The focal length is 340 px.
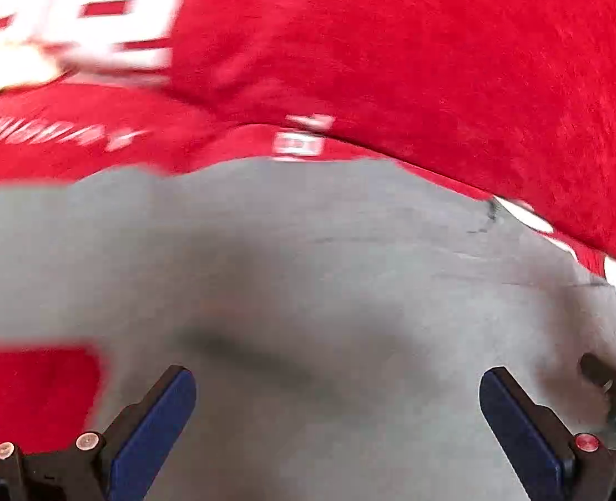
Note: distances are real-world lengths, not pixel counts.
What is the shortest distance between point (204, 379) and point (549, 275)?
0.315 m

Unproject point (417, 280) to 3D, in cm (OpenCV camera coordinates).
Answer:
(7.9, 2.1, 23.8)

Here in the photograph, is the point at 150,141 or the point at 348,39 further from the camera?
the point at 150,141

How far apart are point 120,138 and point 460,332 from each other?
13.95 inches

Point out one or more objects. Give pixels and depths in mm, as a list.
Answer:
- grey garment [310,279]: 217 mm

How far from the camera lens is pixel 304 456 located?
0.146m

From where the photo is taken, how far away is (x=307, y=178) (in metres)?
0.282

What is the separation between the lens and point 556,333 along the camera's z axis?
23.6 centimetres

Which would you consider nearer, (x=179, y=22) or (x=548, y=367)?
(x=548, y=367)

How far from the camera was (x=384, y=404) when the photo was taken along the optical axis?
0.572 ft

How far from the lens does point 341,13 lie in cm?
22.9

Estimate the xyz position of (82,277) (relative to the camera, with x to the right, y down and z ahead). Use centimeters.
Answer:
(-14.1, 1.4, 18.0)

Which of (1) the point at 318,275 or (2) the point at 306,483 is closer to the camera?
(2) the point at 306,483

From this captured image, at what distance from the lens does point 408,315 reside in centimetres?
21.7

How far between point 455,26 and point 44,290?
0.343 m

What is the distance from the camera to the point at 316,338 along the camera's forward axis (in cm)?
19.2

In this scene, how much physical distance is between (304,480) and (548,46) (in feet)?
1.134

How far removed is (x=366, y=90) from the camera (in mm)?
272
